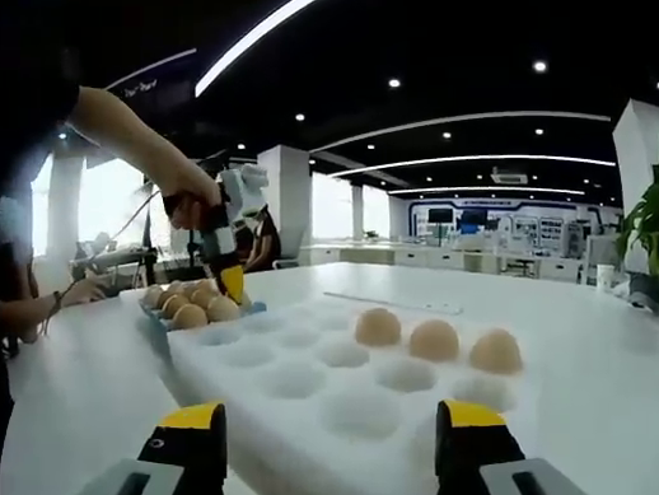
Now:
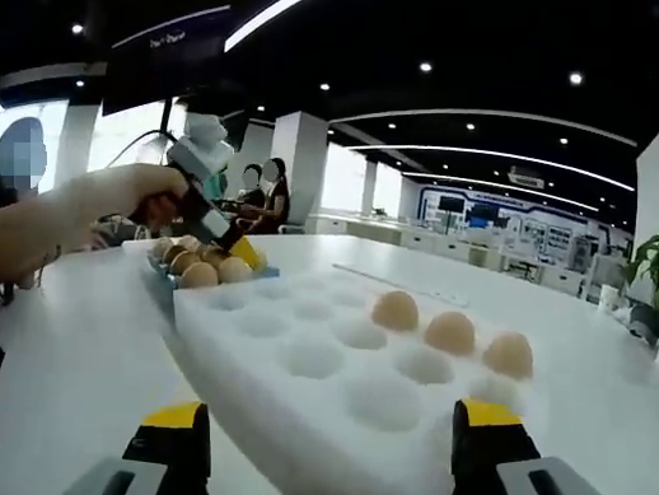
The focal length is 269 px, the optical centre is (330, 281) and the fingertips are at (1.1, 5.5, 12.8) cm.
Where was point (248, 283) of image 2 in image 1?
[236, 319]
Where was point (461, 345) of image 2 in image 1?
[444, 350]
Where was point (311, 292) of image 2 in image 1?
[298, 320]
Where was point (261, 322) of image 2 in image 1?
[248, 354]
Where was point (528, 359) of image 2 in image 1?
[515, 353]
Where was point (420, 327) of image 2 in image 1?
[402, 339]
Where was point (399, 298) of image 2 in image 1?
[379, 315]
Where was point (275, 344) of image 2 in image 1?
[261, 372]
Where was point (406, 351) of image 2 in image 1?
[388, 364]
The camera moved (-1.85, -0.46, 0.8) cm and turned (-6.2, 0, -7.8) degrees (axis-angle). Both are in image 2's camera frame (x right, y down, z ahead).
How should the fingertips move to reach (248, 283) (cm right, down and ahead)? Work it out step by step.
Same point in image 1: (236, 319)
Lens distortion: too large to triangulate
Estimated depth ~ 27.9 cm
Right of the camera ~ -8.8 cm
Down from the camera ~ 0.2 cm
From the fingertips = (right, down, depth) - fingertips = (-8.8, 0.2, 27.9) - (1.1, 5.5, 12.8) = (-9.9, -5.3, 15.1) cm
Between the fingers? no
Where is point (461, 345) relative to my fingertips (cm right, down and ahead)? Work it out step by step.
Same point in image 1: (444, 350)
Lens distortion: too large to triangulate
Estimated depth ~ 17.9 cm
Right of the camera ~ 9.7 cm
Down from the camera ~ 4.8 cm
From the fingertips = (right, down, depth) - fingertips = (9.7, 4.8, 17.9) - (1.1, 5.5, 12.8) = (8.6, -0.7, 5.1) cm
Between the fingers? no
